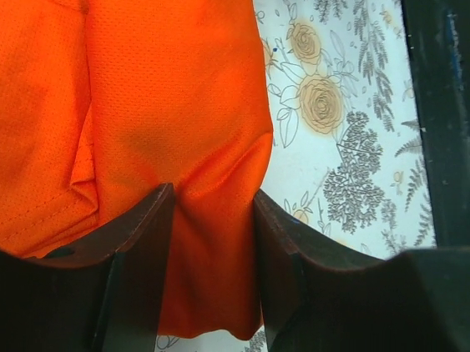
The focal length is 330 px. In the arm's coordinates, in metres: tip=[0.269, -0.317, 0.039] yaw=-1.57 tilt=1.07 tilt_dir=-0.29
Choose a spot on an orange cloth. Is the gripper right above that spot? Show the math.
Orange cloth: pixel (108, 81)
Going straight down, the gripper lands at: (209, 194)
Gap right in the picture ≈ -0.048 m
Gap up in the picture ≈ 0.042 m
Picture right, in the arm's axes = (cos(yaw), sin(yaw)) = (cos(-1.57), sin(-1.57)) = (0.001, -1.000)
Picture up, in the arm's axes = (-sin(yaw), cos(yaw)) = (1.000, 0.001)
Move = gap right * picture right + gap up * picture up = -0.048 * (0.001, -1.000) + 0.042 * (1.000, 0.001) = (0.042, 0.048) m
New position = tip + move = (0.269, -0.317) + (0.042, 0.048) = (0.311, -0.269) m
Distance to move = sqrt(0.042^2 + 0.048^2) = 0.064 m
Lined up (within 0.02 m)? 0.064 >= 0.02, so no
